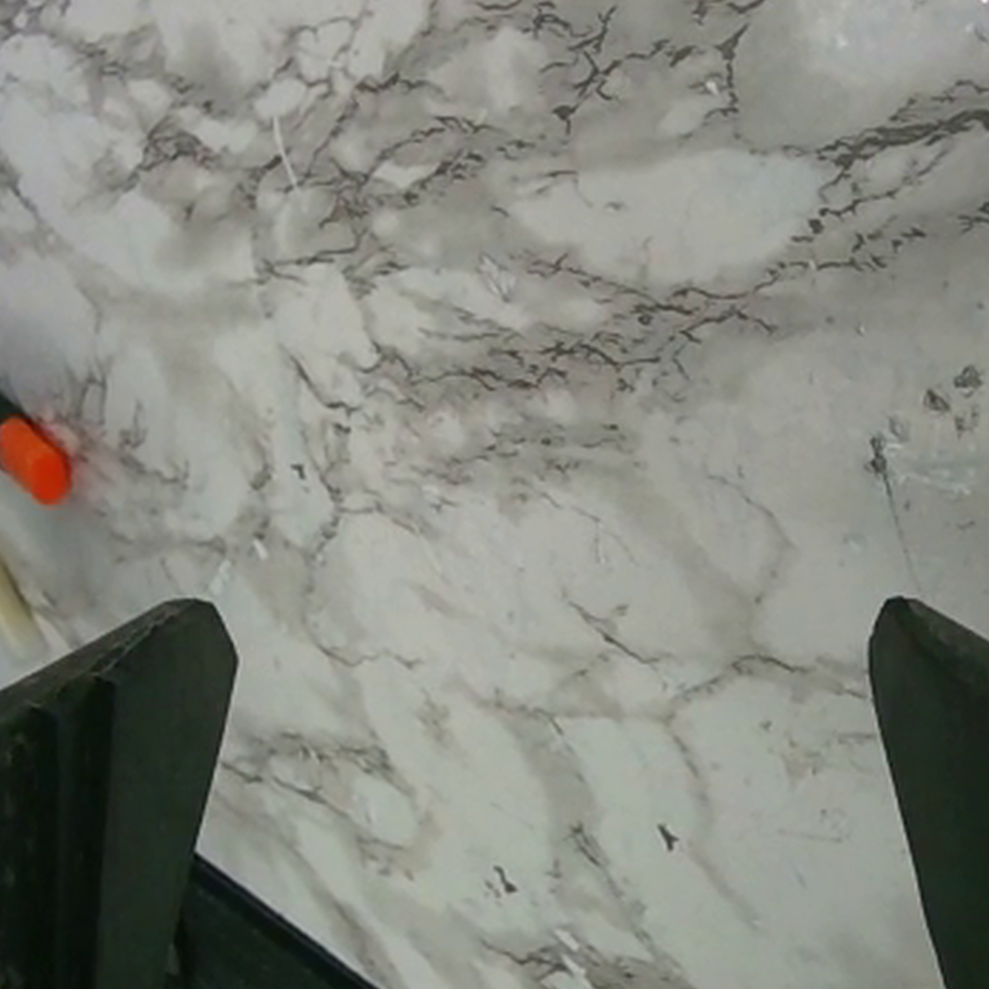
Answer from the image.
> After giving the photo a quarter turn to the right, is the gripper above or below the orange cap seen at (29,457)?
below
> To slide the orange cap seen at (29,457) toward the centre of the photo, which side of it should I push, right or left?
left
